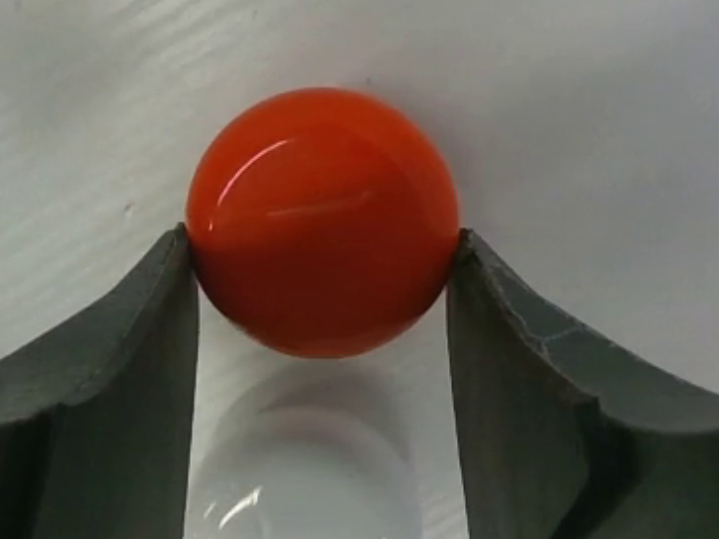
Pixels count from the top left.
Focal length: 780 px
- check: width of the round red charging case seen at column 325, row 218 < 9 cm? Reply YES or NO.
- YES
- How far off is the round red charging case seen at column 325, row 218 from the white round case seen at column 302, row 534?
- 6.8 cm
